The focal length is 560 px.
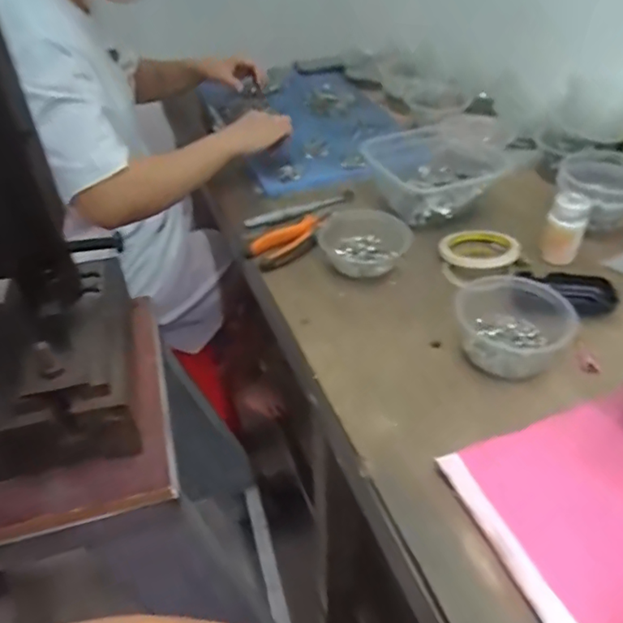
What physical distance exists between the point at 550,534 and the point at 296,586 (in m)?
0.755

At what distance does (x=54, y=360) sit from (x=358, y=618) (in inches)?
25.38

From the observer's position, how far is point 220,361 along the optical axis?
1.296 m

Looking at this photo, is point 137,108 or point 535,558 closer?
point 535,558

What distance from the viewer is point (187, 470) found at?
3.224 feet

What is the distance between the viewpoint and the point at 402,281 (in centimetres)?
70.3

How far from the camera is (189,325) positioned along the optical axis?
40.44 inches

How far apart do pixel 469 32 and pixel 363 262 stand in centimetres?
103.6

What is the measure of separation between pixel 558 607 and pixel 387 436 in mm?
184

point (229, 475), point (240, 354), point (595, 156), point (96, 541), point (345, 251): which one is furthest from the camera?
point (240, 354)

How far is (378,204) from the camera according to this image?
0.815 metres

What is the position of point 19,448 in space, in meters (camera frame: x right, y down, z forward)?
(-0.266, 0.126, 0.507)

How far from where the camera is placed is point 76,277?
1.748ft

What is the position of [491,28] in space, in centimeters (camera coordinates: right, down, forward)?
(46.4, -72.7, 142.8)

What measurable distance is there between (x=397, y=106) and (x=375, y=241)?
46.1 cm

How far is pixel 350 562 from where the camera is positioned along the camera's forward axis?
2.821 feet

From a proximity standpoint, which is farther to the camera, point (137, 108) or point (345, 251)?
point (137, 108)

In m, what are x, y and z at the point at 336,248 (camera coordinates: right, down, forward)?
(0.032, -0.081, 0.717)

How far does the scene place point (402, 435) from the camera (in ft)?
1.685

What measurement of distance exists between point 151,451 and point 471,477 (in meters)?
0.305

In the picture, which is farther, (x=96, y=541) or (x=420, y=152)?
(x=420, y=152)

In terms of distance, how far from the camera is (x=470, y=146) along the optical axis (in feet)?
3.005

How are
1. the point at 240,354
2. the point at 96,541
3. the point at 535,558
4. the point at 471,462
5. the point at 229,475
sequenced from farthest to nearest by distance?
the point at 240,354, the point at 229,475, the point at 96,541, the point at 471,462, the point at 535,558
